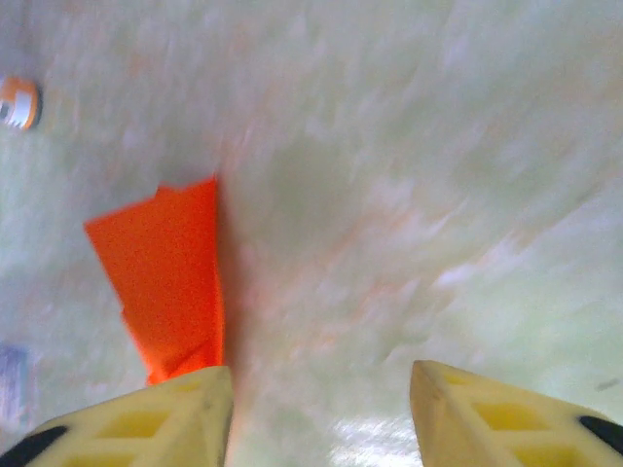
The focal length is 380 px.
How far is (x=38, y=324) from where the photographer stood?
1.330ft

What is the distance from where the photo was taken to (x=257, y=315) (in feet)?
0.772

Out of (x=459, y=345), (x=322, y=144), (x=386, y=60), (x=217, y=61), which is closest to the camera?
(x=459, y=345)

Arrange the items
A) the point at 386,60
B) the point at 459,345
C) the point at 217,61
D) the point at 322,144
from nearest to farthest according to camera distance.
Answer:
the point at 459,345 → the point at 386,60 → the point at 322,144 → the point at 217,61

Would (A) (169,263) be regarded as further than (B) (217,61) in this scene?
No

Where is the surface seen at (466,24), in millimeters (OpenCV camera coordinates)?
(69, -95, 170)

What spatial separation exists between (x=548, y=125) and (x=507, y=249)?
5.3 cm

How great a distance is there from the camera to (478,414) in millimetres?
67

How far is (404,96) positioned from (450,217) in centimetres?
6.4

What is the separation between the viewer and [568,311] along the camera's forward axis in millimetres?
148

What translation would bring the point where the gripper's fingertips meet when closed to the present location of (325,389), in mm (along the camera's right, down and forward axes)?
(5, 49, 115)

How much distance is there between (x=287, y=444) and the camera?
22.1 cm

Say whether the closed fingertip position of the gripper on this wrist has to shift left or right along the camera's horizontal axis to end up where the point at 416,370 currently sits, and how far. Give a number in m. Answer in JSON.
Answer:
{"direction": "right", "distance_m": 0.022}

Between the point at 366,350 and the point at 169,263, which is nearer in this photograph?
the point at 366,350

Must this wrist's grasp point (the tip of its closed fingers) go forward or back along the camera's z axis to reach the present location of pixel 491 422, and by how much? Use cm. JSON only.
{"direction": "back", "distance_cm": 2.1}

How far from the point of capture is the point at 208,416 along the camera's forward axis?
0.251 feet

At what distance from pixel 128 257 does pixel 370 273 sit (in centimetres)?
13.9

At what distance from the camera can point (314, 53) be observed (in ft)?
0.702

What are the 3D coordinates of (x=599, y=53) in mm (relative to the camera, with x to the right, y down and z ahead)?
(109, -69, 143)

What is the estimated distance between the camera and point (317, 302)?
0.692ft

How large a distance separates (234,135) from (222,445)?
19.9cm

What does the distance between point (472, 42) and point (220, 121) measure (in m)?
0.160

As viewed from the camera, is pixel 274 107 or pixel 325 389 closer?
pixel 325 389

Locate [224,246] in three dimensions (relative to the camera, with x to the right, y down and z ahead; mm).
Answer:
(-60, 8, 252)

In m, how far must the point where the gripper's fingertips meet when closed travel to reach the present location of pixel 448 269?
0.102

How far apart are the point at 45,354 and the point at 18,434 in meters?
0.104

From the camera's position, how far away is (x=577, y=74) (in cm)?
14.7
